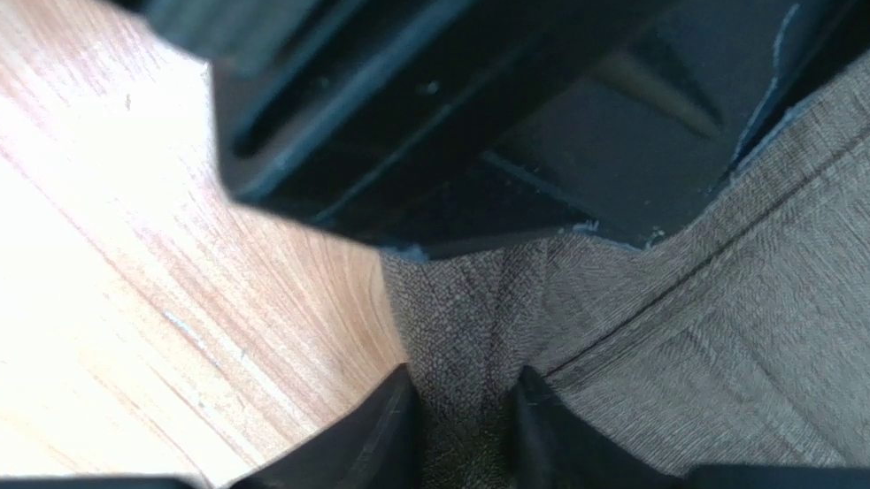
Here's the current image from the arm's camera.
Is the napkin seen at (835, 301) less than 5 cm from where the fingers end? True or false? Answer: False.
